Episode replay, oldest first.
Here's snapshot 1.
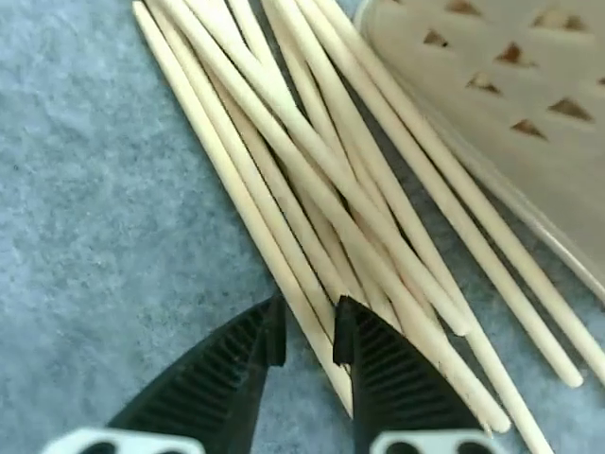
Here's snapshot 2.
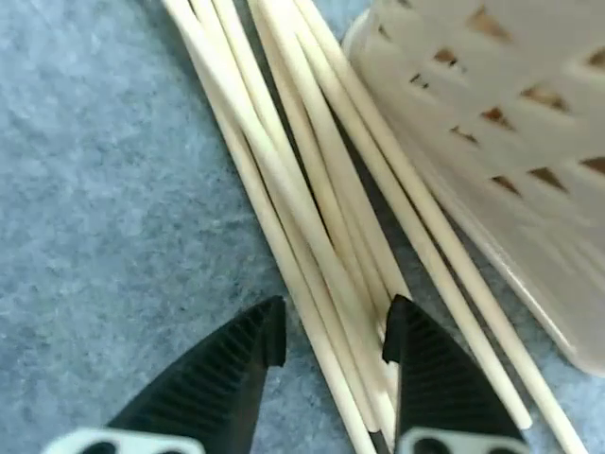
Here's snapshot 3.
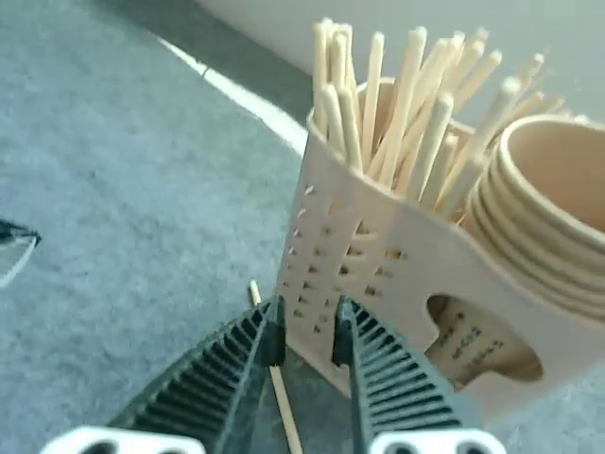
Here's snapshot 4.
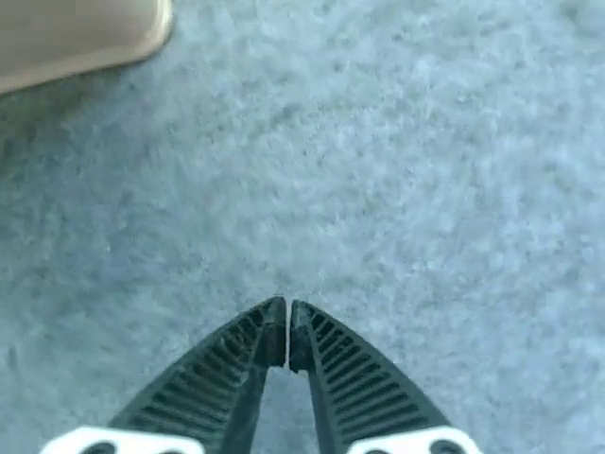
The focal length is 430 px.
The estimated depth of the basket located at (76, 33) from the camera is 165 millimeters.
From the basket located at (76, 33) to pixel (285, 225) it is 111 millimeters.
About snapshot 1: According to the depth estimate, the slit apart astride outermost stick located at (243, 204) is 129 millimeters from the camera.
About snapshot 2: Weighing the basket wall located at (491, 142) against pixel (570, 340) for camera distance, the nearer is the basket wall located at (491, 142).
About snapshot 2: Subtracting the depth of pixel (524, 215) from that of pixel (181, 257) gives 25 millimeters.
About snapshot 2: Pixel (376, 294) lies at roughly 130 millimeters from the camera.
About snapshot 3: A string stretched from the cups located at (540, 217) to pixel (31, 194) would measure 328 millimeters.
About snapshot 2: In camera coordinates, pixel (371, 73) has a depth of 116 millimeters.
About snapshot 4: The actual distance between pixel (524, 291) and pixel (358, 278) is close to 52 millimeters.
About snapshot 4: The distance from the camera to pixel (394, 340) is 138 millimeters.
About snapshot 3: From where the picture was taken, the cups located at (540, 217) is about 127 millimeters away.
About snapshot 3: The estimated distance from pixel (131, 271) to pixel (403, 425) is 248 millimeters.
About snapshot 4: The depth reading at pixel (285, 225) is 153 millimeters.
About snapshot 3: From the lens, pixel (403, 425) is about 80 millimeters away.
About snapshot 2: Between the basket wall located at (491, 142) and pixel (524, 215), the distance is 22 millimeters.
